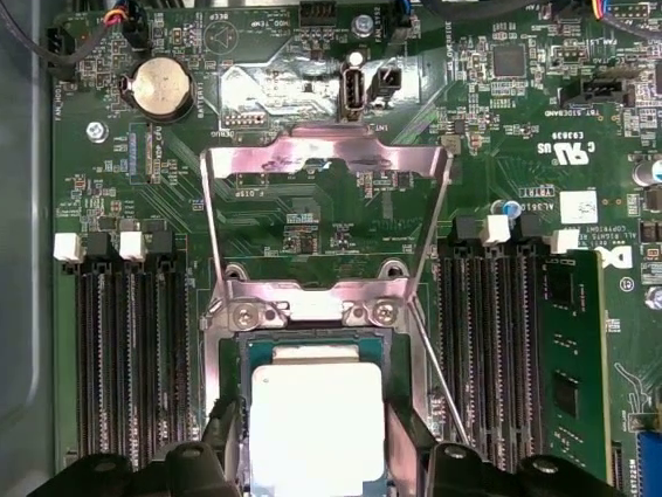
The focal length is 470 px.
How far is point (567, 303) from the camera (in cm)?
14.2
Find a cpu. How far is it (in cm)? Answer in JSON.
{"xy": [317, 409], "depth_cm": 14.4}
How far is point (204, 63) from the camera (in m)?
0.165
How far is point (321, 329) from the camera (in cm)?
15.7
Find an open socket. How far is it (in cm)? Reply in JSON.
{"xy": [230, 345], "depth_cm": 16.0}
